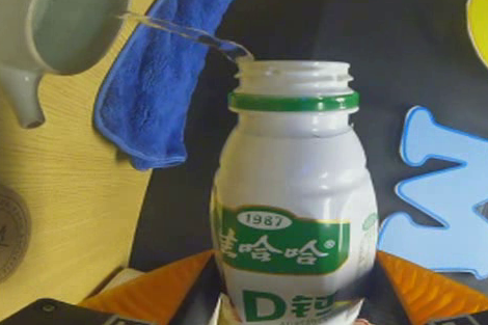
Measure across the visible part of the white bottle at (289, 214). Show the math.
Physical size ≈ 5.6 cm
Opposite edges: (211, 214), (376, 214)
Apparent size = 376 - 211 = 165 px
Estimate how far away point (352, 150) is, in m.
0.11
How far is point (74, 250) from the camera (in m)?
0.31
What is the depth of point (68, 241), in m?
0.29
